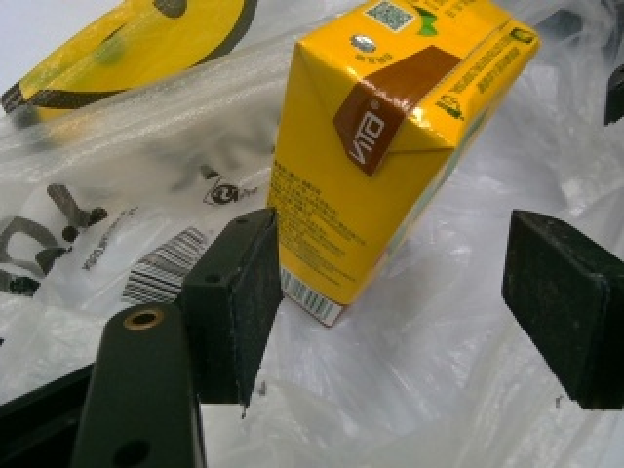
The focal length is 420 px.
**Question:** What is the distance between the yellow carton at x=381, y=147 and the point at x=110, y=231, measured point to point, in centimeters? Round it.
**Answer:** 12 centimeters

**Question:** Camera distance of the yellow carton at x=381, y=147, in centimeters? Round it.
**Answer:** 9 centimeters

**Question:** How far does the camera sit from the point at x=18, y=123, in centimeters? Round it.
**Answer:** 14 centimeters

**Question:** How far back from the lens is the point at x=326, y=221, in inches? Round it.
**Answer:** 5 inches

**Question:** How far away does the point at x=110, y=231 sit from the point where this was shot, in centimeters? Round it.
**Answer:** 17 centimeters

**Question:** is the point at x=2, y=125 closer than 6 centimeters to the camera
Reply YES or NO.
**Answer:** NO

